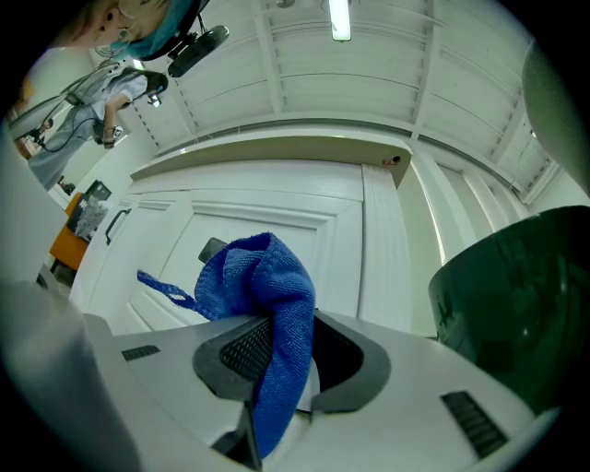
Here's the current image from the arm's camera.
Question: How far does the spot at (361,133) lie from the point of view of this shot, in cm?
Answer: The camera is 19.4 cm from the spot at (361,133).

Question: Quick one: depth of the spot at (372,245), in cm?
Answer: It's roughly 13.6 cm from the lens.

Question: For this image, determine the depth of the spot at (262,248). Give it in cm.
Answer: Around 9.7 cm.

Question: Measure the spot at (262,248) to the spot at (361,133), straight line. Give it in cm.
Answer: Somewhere around 25.9 cm.

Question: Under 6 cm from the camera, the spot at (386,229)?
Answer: No.

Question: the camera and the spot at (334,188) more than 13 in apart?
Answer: No.

